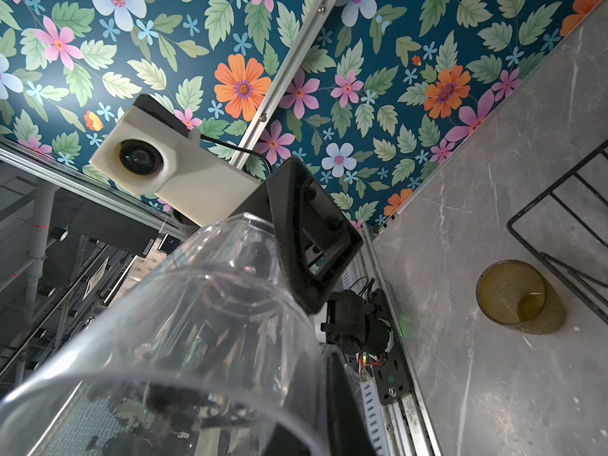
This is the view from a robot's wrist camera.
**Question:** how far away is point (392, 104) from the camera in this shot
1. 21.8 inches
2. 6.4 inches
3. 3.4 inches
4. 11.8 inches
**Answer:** 1

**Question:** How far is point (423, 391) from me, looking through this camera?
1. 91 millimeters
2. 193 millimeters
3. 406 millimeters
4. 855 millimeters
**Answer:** 3

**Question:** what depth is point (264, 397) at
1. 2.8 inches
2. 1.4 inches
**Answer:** 1

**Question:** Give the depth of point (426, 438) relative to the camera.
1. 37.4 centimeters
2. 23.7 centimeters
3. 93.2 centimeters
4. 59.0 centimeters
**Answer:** 1

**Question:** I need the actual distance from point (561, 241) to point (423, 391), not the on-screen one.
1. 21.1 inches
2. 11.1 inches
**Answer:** 2

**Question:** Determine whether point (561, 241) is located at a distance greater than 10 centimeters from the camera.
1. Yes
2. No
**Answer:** 1

